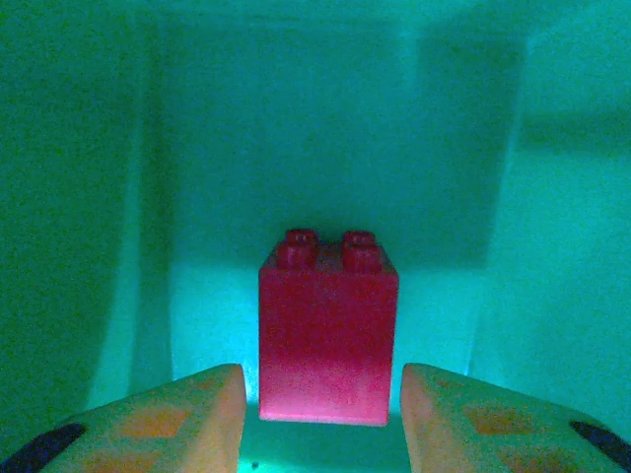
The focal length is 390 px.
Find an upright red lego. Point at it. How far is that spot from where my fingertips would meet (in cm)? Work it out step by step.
Where the fingertips would meet: pixel (322, 383), depth ≈ 9.3 cm
Upright red lego: pixel (329, 330), depth ≈ 8.7 cm
Ahead = object depth − fingertip depth = 8.7 − 9.3 = -0.6 cm
Right of the fingertips ≈ 0.2 cm
Down from the fingertips ≈ -1.4 cm
Straight-line distance = √(ahead² + right² + down²) = √((-0.6)² + 0.2² + (-1.4)²) = 1.5 cm
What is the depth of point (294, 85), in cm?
10.5
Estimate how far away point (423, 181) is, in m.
0.110
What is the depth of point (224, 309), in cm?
12.2
